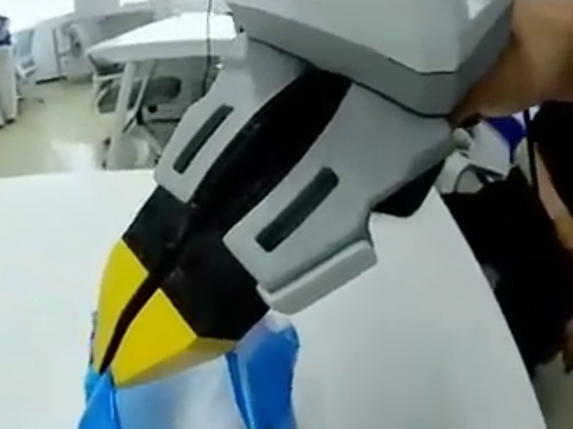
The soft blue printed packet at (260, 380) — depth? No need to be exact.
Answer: 12cm
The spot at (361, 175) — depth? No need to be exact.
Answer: 9cm
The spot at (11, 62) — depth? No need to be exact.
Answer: 267cm
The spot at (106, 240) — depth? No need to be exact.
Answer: 36cm
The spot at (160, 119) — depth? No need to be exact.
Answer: 220cm
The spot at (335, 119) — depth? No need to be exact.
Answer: 9cm
